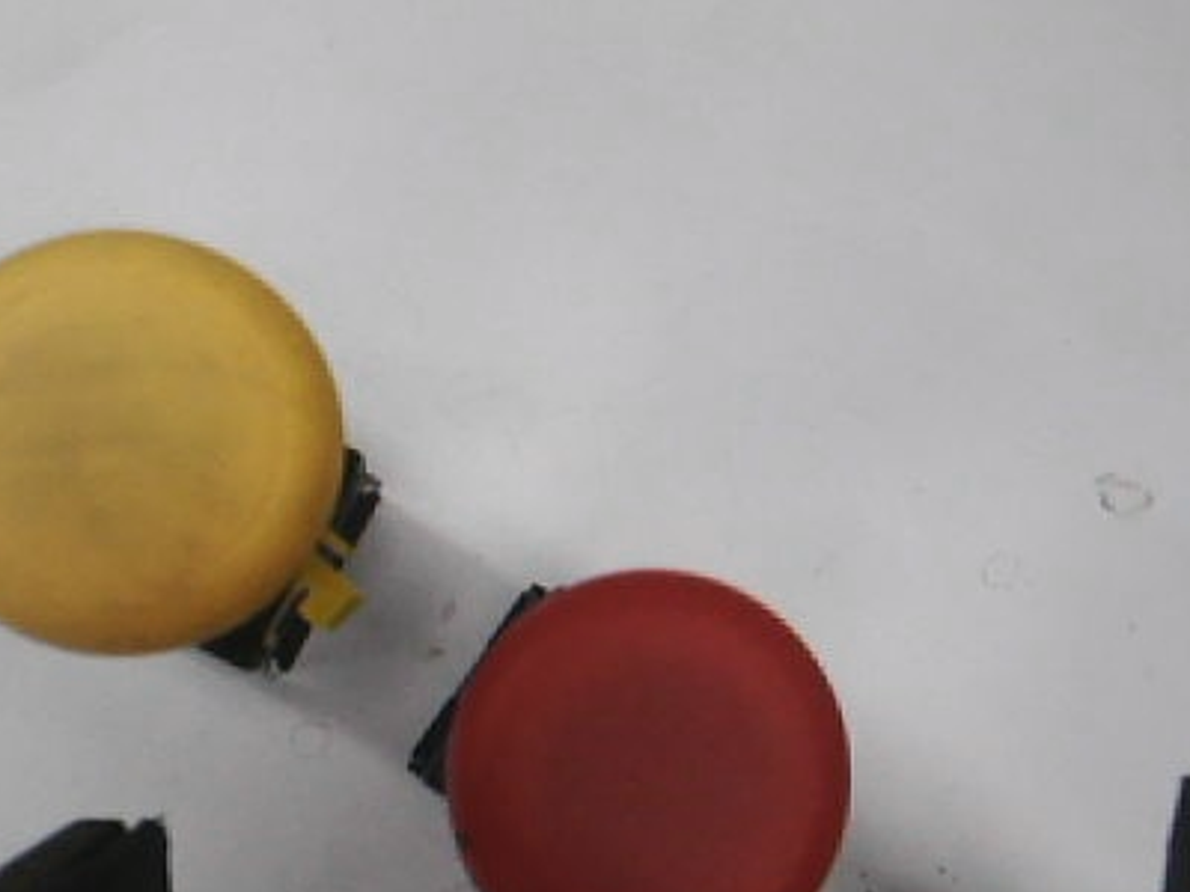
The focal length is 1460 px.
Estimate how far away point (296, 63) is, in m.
0.21
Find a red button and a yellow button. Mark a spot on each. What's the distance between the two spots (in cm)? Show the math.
Red button: pixel (650, 756), depth ≈ 13.8 cm
Yellow button: pixel (120, 414), depth ≈ 13.2 cm
Difference in the image plane ≈ 5.7 cm
Depth difference = 13.8 - 13.2 = 0.6 cm
Distance = √(difference in the image plane² + depth difference²) = √(5.7² + 0.6²) = 5.7 cm
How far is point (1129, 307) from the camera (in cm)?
23.3
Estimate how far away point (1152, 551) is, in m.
0.23
